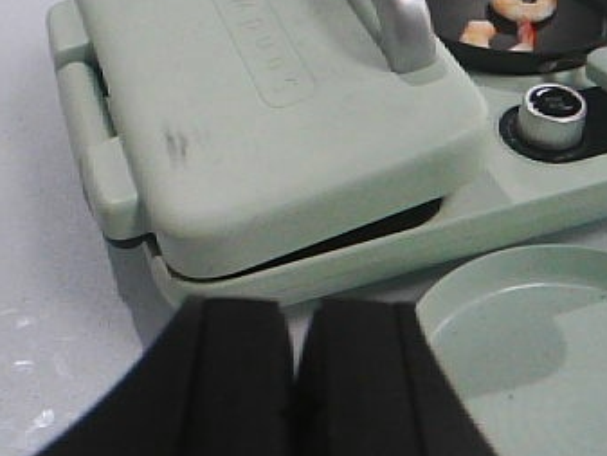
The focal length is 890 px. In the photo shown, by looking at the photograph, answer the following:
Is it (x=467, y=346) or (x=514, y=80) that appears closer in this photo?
(x=467, y=346)

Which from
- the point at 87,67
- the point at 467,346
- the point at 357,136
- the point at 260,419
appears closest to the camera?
the point at 260,419

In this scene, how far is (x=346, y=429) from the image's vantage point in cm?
8.5

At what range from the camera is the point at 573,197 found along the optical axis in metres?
0.457

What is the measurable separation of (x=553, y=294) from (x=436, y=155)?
0.402 feet

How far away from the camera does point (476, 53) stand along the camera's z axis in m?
0.503

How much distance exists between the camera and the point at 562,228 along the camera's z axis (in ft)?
1.572

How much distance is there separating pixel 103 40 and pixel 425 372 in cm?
40.7

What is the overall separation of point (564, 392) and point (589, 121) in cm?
14.5

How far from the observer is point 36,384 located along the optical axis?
44.2cm

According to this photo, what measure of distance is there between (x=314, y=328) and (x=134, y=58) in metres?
0.368

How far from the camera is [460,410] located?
0.091 metres

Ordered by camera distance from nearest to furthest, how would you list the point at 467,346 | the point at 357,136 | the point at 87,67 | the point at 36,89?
the point at 357,136
the point at 467,346
the point at 87,67
the point at 36,89

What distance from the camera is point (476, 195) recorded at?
445 millimetres

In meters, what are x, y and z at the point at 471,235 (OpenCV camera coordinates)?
(0.084, 0.003, 0.447)

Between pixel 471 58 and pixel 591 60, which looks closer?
pixel 591 60

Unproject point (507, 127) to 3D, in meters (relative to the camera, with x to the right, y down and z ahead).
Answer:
(0.110, -0.055, 0.477)

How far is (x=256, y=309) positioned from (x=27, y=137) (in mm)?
490

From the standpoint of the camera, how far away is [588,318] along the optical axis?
0.463 meters

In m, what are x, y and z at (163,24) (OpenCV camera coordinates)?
(-0.075, -0.108, 0.464)

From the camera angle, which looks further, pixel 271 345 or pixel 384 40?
pixel 384 40

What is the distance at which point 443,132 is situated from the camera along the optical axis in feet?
1.309
